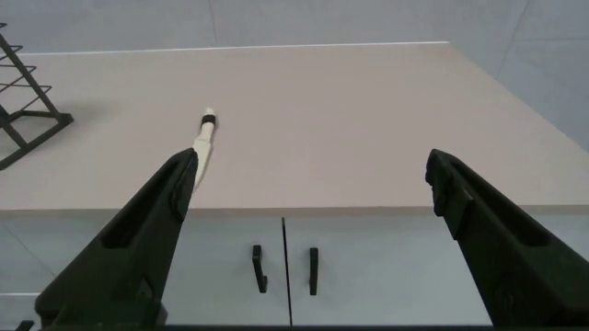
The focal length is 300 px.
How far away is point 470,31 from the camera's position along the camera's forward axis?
2.572 feet

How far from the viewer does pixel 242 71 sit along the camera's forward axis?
0.569m

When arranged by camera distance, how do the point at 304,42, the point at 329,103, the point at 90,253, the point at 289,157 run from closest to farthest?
the point at 90,253 → the point at 289,157 → the point at 329,103 → the point at 304,42

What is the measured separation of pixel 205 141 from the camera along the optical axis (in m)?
0.407

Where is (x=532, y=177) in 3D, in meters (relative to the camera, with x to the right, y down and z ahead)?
(0.280, 0.015, 0.345)

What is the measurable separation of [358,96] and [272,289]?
14.04 inches

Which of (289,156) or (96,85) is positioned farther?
(96,85)

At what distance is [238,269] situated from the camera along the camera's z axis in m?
0.473

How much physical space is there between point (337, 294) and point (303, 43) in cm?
57.7

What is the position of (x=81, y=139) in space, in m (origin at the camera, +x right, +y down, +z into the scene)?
(-0.304, -0.037, 0.430)

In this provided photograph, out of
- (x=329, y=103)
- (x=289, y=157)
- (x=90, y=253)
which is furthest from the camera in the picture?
(x=329, y=103)

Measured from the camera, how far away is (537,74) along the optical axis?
2.808 feet

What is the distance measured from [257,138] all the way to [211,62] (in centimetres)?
27.5

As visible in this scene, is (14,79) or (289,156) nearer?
(289,156)

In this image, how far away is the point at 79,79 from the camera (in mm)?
575

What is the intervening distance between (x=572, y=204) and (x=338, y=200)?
0.254 metres

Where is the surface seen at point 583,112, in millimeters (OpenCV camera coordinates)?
(918, -166, 934)

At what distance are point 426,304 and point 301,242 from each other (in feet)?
0.956

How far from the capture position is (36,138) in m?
0.423

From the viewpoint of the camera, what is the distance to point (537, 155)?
1.217 feet

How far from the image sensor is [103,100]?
51.0cm

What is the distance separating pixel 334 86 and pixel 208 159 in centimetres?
25.4

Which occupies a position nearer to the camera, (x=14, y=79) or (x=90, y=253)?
(x=90, y=253)
